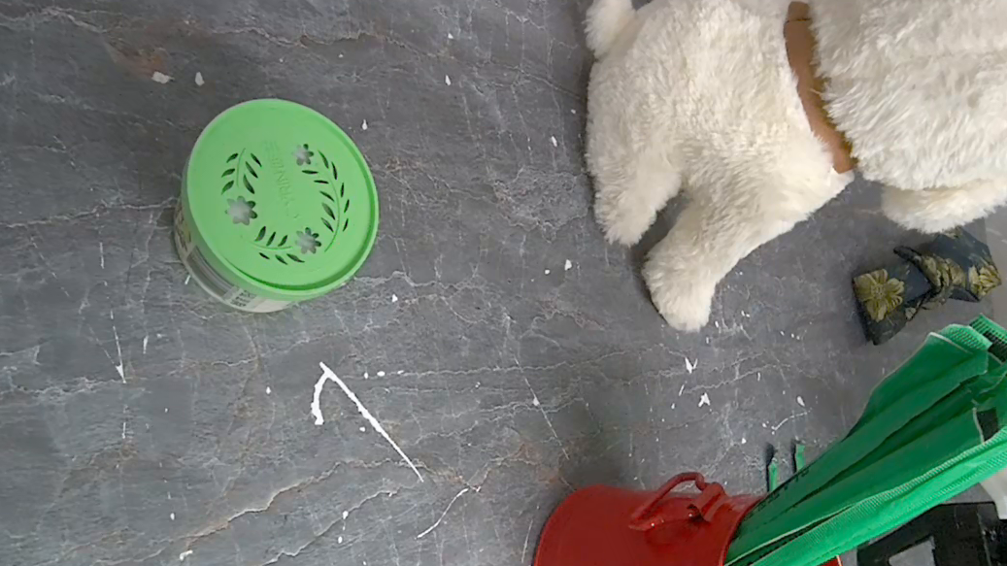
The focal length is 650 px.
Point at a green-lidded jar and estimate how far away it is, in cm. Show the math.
Position in the image: (281, 215)
Opposite edges: (183, 185), (375, 234)
Size in the image = sqrt((375 - 183)**2 + (234 - 185)**2) = 198 px
Actual size ~ 6.6 cm
Distance from the camera = focal length * actual size / size in the image = 650 * 6.6 / 198 = 21.7 cm
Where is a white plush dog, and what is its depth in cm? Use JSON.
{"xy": [922, 82], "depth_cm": 28.2}
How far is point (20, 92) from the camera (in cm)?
23.2
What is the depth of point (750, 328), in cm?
46.2
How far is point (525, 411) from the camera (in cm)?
34.1
